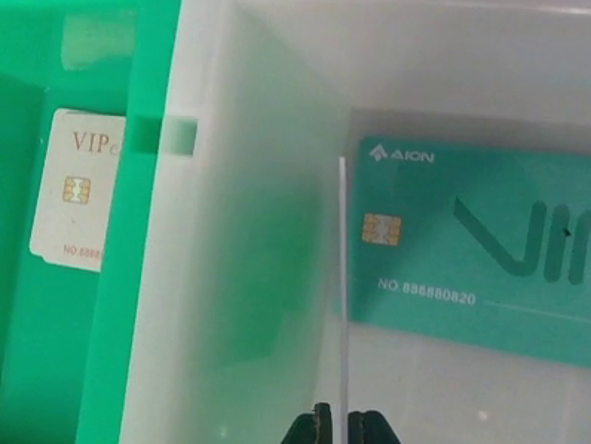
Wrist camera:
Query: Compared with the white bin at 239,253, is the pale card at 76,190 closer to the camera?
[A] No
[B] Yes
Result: [A] No
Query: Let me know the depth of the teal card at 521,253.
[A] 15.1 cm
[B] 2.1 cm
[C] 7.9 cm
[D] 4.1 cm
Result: [A] 15.1 cm
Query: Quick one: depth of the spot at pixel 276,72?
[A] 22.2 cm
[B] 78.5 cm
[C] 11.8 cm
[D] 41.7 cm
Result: [C] 11.8 cm
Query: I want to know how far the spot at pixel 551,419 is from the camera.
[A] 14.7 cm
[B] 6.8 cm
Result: [A] 14.7 cm
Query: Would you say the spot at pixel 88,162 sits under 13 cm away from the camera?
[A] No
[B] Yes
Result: [A] No
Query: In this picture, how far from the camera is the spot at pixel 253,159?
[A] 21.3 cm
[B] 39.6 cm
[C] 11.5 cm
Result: [C] 11.5 cm
